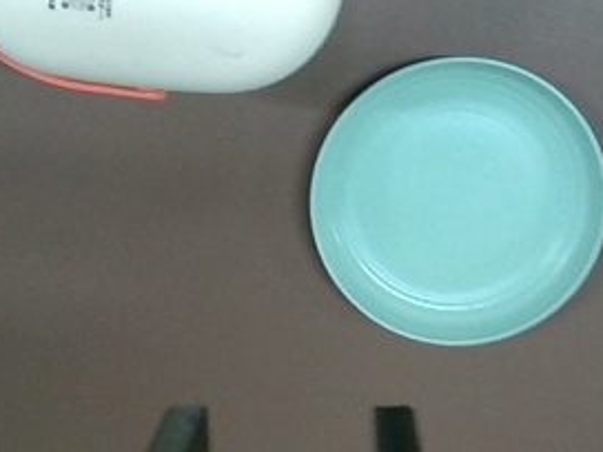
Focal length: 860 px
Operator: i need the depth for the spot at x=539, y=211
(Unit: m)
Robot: 0.576 meters
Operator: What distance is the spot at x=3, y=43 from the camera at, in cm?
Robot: 40.3 centimeters
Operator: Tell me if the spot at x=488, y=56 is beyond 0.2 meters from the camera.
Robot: yes
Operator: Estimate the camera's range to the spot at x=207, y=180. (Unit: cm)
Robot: 59.4 centimeters
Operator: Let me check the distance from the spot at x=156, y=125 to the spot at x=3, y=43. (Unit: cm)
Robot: 19.0 centimeters
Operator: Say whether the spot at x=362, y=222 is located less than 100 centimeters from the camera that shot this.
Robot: yes
